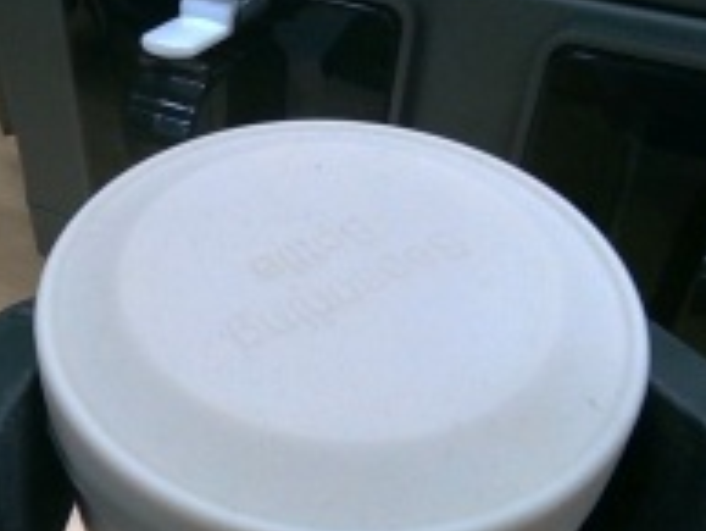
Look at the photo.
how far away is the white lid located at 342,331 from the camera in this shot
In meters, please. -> 0.069 m or so.
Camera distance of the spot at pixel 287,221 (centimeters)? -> I'd estimate 7.9 cm.
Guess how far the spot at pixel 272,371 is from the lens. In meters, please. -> It's 0.065 m away.
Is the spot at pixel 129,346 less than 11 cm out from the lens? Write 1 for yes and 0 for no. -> 1
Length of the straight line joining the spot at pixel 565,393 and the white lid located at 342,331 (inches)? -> Around 0.7 in.
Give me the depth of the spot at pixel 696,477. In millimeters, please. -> Approximately 73 mm.
